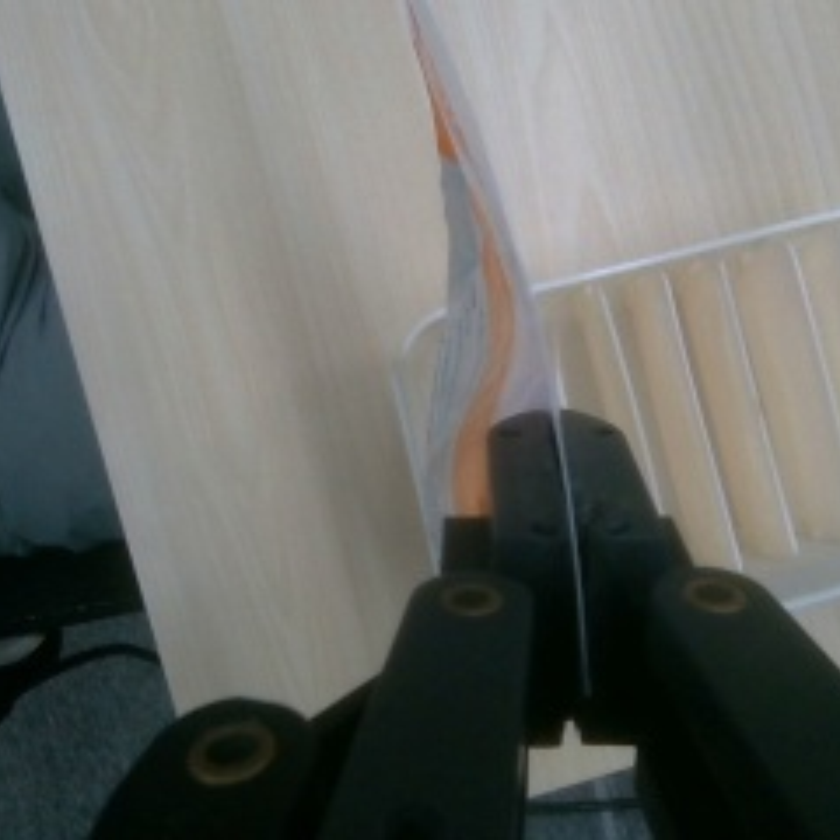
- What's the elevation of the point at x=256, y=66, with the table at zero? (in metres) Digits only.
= 0.000
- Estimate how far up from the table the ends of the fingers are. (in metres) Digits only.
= 0.246
